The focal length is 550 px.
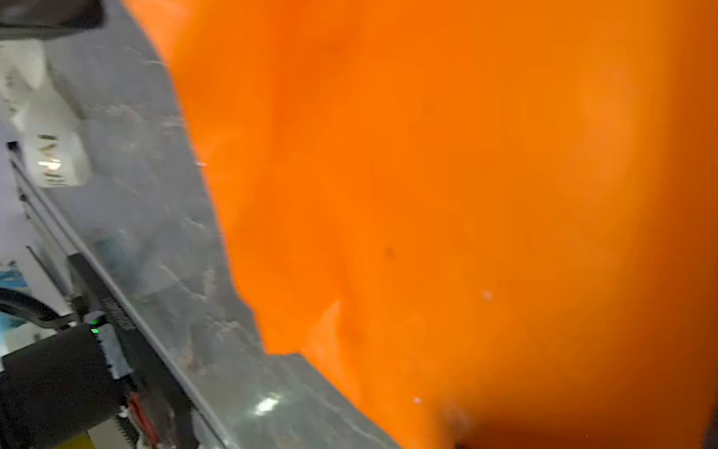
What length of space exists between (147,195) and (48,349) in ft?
0.531

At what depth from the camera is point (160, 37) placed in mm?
126

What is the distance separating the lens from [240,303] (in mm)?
215

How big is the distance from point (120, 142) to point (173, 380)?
13.6cm

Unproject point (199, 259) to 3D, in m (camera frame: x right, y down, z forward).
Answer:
(-0.063, 0.012, 0.237)

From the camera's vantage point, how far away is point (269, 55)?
11.5 centimetres

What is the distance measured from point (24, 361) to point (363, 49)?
351 millimetres

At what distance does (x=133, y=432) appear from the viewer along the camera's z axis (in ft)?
1.524

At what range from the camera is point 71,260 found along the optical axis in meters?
0.454

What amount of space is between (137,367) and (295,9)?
30.9 centimetres

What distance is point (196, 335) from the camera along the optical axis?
0.271 meters

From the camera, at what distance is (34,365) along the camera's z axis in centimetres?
36.3

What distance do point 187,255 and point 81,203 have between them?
0.182 meters

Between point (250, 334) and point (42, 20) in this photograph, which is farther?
point (250, 334)

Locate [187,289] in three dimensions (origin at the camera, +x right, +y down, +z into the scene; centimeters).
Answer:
(-7.5, 2.6, 26.5)

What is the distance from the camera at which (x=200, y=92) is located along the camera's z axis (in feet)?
0.419

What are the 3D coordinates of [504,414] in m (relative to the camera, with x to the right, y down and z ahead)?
(0.027, 0.031, 0.099)

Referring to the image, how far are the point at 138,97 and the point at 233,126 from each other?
0.130 m

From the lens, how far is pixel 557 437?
3.62 inches
